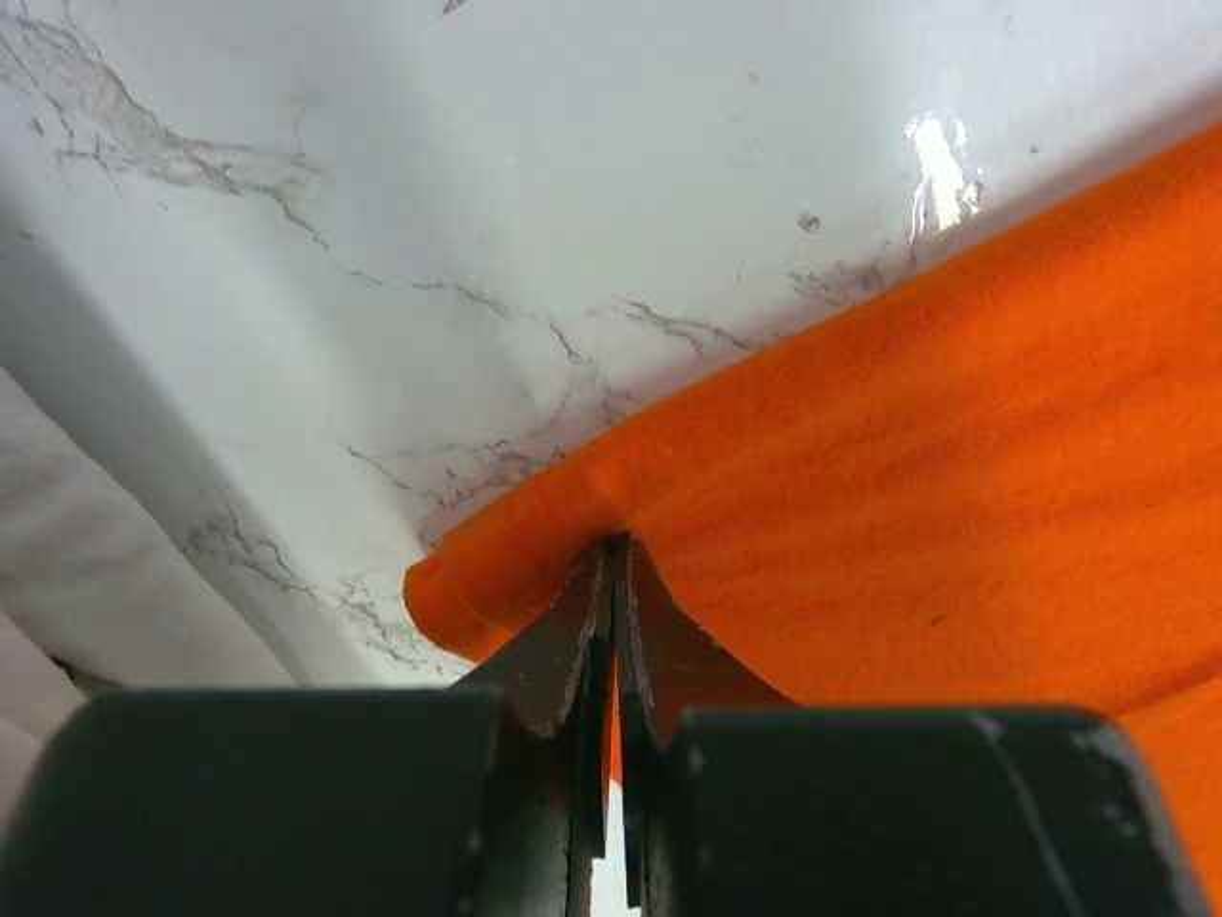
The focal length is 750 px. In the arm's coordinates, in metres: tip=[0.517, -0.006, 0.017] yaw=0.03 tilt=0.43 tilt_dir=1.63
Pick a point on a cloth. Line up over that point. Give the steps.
Cloth: pixel (948, 497)
Going straight down, the gripper lands at: (613, 548)
Error right in the picture ≈ 0.066 m
Error up in the picture ≈ 0.011 m
Picture right, in the arm's axes = (cos(yaw), sin(yaw)) = (cos(0.03), sin(0.03)) = (1.000, 0.030)
Picture up, in the arm's axes = (-sin(yaw), cos(yaw)) = (-0.030, 1.000)
Move = error right × picture right + error up × picture up = 0.066 × (1.000, 0.030) + 0.011 × (-0.030, 1.000) = (0.066, 0.013) m
New position = tip + move = (0.517, -0.006) + (0.066, 0.013) = (0.583, 0.007) m
Distance to move = √(0.066² + 0.013²) = 0.067 m
Lined up to begin with (within 0.02 m)? 0.067 ≥ 0.02, so no
